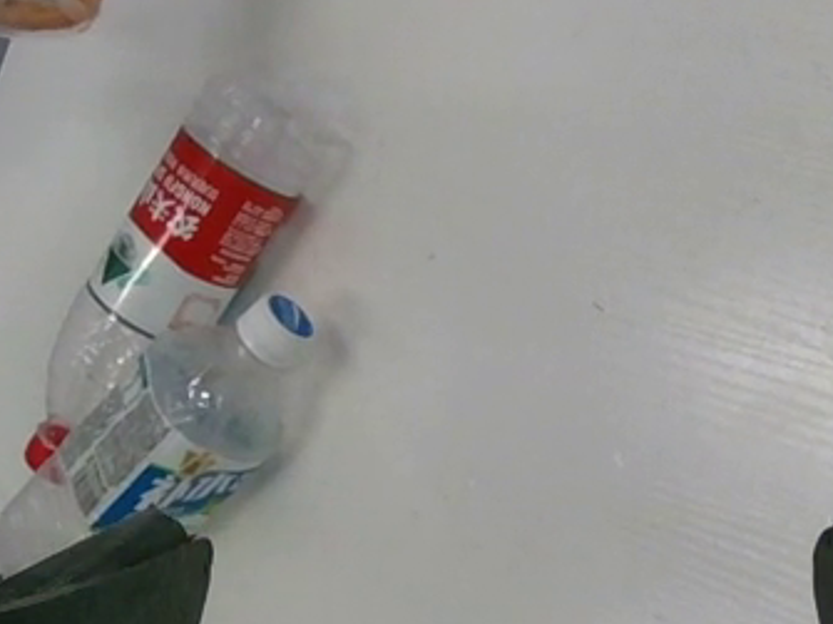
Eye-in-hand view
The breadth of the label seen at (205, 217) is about 6 centimetres.
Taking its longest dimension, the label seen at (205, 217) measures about 9 centimetres.
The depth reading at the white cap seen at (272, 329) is 46 centimetres.
